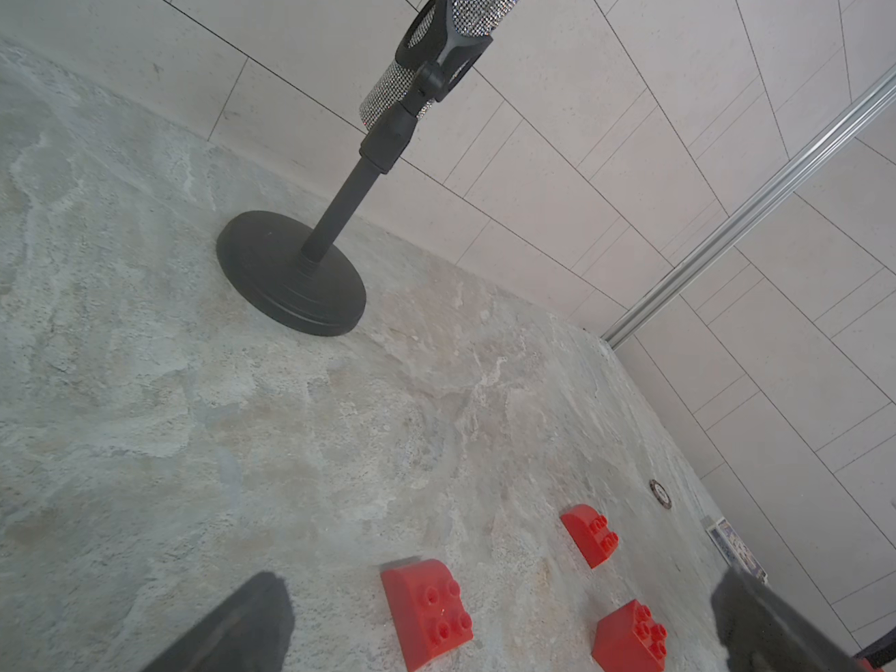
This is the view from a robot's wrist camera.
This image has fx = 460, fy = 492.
- If each half of the frame held a separate inventory, which half's inventory, right or left, would be missing the microphone stand located at [286, 267]?
= right
- After a vertical flip of this frame, where would the microphone stand located at [286, 267] appear: right or left?
= left
